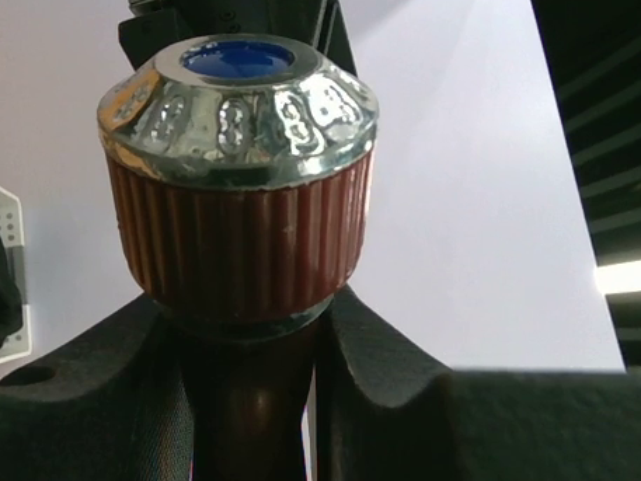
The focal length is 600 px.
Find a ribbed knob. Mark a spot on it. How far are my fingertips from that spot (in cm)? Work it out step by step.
Where the fingertips would meet: at (256, 262), depth ≈ 14.9 cm
Ribbed knob: at (239, 124), depth ≈ 7.4 cm
Forward = object depth - fingertip depth = 7.4 - 14.9 = -7.5 cm
Right of the fingertips ≈ 0.1 cm
Down from the fingertips ≈ -2.7 cm
Total distance = √(forward² + right² + down²) = √((-7.5)² + 0.1² + (-2.7)²) = 8.0 cm
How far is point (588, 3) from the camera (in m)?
2.36
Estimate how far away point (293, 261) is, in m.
0.08
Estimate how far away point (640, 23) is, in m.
2.23
